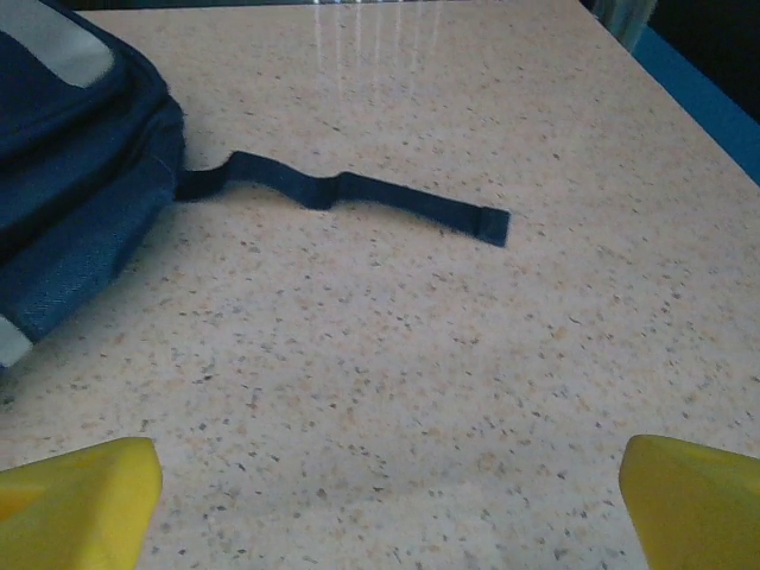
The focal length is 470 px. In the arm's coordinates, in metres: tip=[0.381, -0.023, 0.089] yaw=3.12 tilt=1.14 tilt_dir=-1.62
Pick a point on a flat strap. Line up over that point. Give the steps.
Flat strap: pixel (356, 196)
Where the gripper would land: (376, 542)
Offset right in the image ≈ -0.013 m
Offset up in the image ≈ 0.163 m
Image right, in the arm's axes = (cos(yaw), sin(yaw)) = (cos(3.12), sin(3.12)) = (-1.000, 0.022)
Image up, in the arm's axes = (-sin(yaw), cos(yaw)) = (-0.022, -1.000)
Move = offset right × image right + offset up × image up = -0.013 × (-1.000, 0.022) + 0.163 × (-0.022, -1.000) = (0.009, -0.163) m
New position = tip + move = (0.381, -0.023) + (0.009, -0.163) = (0.390, -0.186) m
Distance to move = √(0.009² + (-0.163)²) = 0.163 m
Lined up to begin with (within 0.02 m)? 0.163 ≥ 0.02, so no
